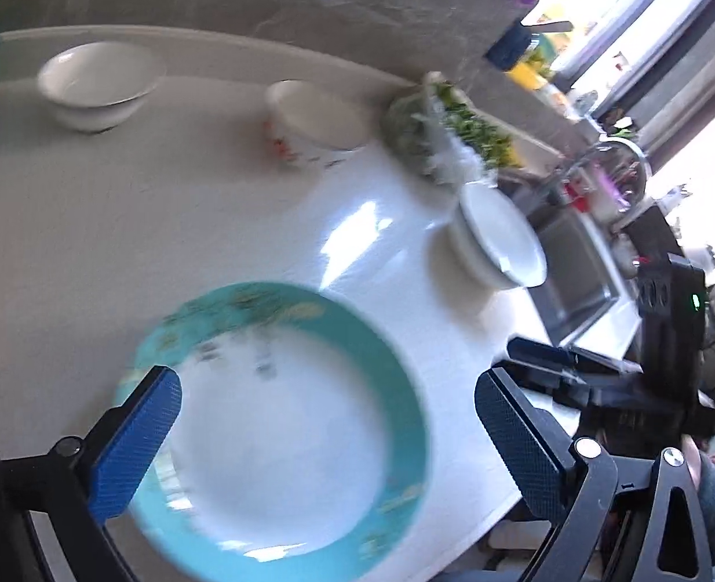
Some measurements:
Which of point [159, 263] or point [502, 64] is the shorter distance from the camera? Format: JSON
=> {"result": "point [159, 263]"}
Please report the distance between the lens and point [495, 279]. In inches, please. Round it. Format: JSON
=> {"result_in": 17}
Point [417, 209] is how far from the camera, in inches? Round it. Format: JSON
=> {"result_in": 19}
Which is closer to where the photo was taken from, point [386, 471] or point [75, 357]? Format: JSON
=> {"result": "point [75, 357]"}
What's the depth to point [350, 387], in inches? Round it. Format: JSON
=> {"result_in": 11}
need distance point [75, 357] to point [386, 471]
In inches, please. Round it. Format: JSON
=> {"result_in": 10}
